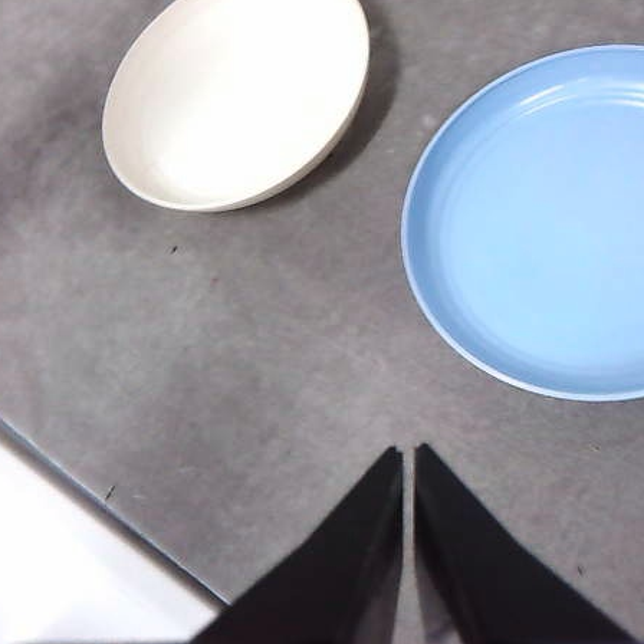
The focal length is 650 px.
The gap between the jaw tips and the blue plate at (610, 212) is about 0.262 m.
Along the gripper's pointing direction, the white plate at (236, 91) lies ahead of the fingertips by 0.387 m.
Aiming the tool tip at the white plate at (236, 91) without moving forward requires 0.121 m to the left and 0.051 m up.
